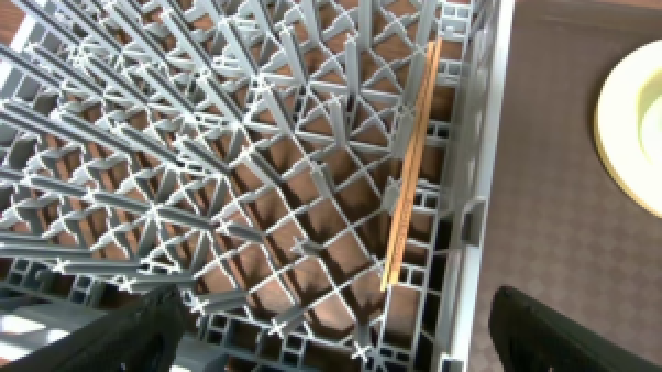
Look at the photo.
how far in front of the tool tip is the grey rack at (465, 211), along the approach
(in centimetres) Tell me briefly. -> The grey rack at (465, 211): 12.6 cm.
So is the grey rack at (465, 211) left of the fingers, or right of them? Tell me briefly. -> Right, I think.
